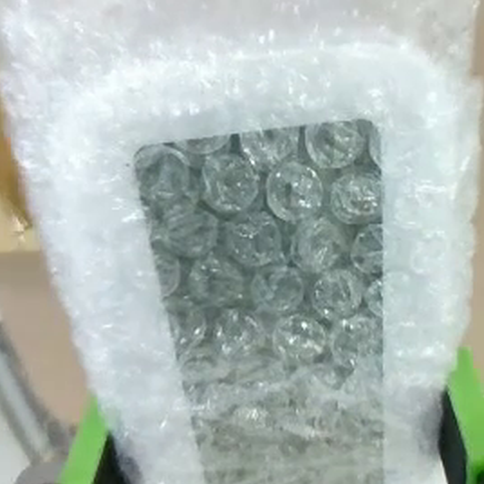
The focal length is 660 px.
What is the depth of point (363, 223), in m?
0.108
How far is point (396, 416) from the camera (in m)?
0.125
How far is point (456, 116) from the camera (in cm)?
10.3
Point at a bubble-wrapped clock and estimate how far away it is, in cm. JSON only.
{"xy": [248, 148], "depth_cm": 10.1}
